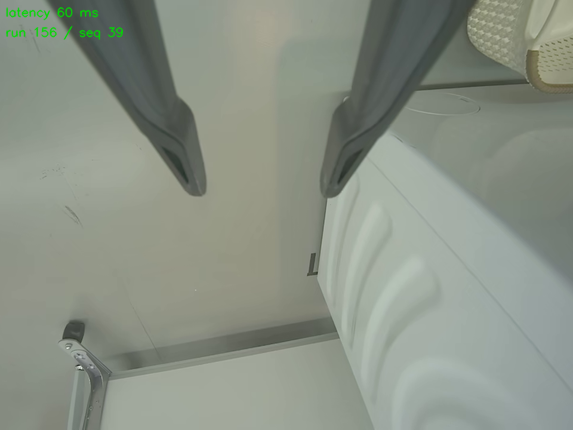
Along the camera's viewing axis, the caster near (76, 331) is 630 mm out.
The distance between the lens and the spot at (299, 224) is 603 mm.
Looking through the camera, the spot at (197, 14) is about 343 mm away.
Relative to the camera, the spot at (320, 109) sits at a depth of 457 mm.
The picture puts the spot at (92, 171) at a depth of 438 mm.
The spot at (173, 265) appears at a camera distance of 600 mm.
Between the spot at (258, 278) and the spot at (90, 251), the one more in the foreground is the spot at (90, 251).
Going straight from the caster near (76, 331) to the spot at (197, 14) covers 682 mm.
